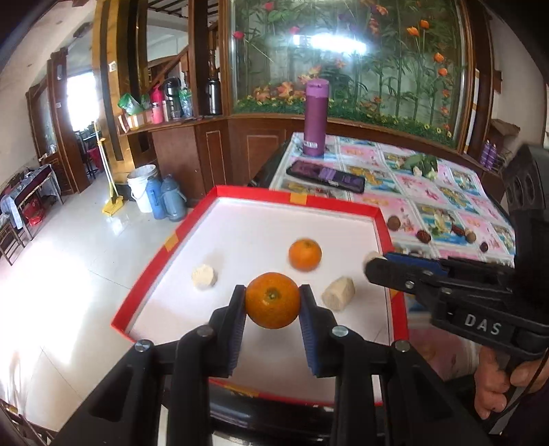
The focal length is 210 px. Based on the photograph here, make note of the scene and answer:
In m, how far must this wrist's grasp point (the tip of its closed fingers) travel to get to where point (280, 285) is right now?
0.027

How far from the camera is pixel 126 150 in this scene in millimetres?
1519

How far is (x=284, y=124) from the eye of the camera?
1.264 meters

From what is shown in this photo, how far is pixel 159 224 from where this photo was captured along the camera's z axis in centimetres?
156.3

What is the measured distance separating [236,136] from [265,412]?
5.101 feet

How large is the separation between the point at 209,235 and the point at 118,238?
167.5cm

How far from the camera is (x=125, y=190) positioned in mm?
1796

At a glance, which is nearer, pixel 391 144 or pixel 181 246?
pixel 181 246

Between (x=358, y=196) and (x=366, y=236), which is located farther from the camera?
(x=358, y=196)

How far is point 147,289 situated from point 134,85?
2135 millimetres

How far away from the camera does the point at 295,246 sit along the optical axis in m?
0.219

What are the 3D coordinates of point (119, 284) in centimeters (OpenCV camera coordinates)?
(-99.6, 31.5, 110.0)

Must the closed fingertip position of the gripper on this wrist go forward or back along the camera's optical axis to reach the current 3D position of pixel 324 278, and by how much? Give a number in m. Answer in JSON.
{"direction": "forward", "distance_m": 0.090}

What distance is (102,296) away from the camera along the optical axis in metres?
1.014

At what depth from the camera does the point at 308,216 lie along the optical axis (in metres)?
0.307

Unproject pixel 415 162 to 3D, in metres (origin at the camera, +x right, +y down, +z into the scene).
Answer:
(0.439, -0.227, 0.503)

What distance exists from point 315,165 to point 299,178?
0.068m

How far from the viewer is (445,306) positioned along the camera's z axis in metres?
0.069

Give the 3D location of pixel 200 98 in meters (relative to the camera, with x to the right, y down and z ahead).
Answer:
(-0.521, -1.017, 1.245)

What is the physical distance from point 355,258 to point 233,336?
7.98 inches

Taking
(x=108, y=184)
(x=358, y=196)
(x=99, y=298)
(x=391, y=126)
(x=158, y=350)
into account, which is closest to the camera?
(x=158, y=350)

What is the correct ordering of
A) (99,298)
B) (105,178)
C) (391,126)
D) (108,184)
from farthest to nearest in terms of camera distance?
(105,178) → (108,184) → (391,126) → (99,298)

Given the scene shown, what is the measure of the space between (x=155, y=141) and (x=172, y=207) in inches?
21.89

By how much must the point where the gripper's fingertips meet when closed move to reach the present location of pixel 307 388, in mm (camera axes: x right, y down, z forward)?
(29, 86, 4)

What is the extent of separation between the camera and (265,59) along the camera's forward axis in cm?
105.8

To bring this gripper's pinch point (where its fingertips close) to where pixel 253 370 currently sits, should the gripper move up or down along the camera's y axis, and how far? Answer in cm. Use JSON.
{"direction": "down", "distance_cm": 7.5}
